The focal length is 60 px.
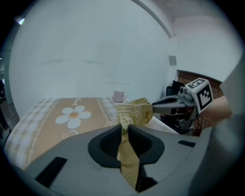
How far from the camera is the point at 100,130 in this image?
78 millimetres

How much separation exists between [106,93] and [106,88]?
4.5 centimetres

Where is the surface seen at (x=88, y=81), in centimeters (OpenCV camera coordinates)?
(-27.3, -12.8, 40.9)

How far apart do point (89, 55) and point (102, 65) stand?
0.425 feet

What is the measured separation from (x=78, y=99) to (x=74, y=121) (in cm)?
24.3

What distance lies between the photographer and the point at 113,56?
0.428 m

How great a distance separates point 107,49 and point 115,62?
0.423 feet

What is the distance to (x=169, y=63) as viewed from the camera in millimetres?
932

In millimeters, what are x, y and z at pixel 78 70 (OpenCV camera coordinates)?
(-331, -201, 340)

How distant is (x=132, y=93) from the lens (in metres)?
0.683

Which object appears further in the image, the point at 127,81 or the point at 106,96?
the point at 127,81

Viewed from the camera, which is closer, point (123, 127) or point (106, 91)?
point (123, 127)

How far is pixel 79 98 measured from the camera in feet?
1.299

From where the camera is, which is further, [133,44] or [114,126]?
[133,44]

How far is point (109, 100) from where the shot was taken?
467 millimetres

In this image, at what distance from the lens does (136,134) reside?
75 millimetres

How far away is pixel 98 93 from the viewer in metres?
0.483
